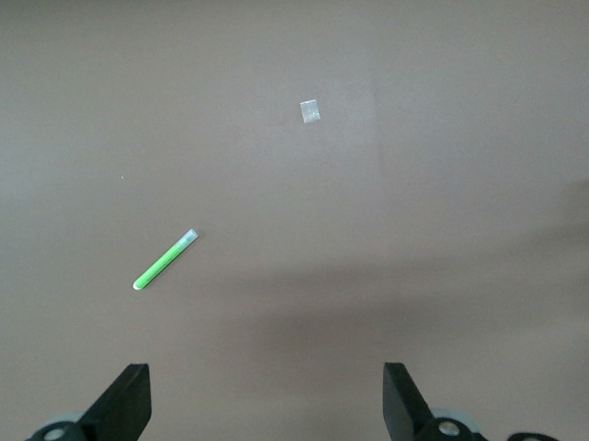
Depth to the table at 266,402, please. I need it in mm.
623
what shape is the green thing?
long, thin and straight
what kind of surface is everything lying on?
a plain, smooth greyish-brown surface
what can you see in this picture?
there's a green stick with a pale end, a small silvery square and two black gripper fingers.
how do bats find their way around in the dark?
many bats make high-pitched calls and listen for the echoes.
